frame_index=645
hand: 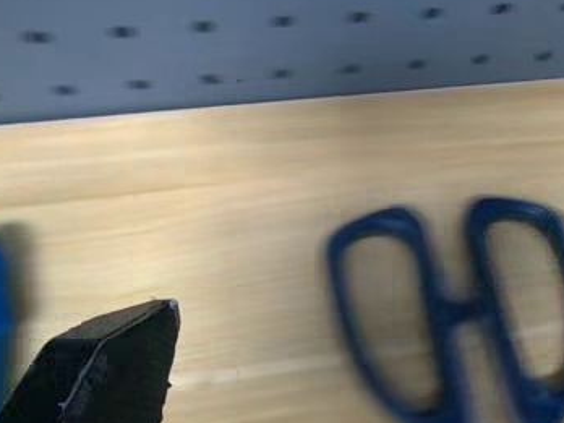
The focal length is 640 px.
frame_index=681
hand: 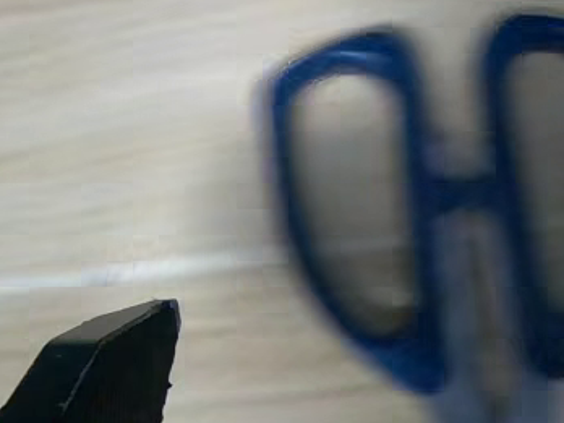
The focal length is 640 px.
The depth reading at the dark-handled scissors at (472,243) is 0.140 metres.
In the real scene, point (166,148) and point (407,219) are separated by 0.059 metres, point to point.
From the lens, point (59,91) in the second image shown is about 0.163 metres away.
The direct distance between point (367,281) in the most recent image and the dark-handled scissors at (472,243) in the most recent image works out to 0.025 metres.
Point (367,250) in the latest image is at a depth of 0.142 metres.
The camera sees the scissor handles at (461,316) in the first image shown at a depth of 0.196 metres.
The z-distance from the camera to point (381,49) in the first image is 0.229 metres.
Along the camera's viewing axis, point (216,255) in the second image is 0.146 metres out.
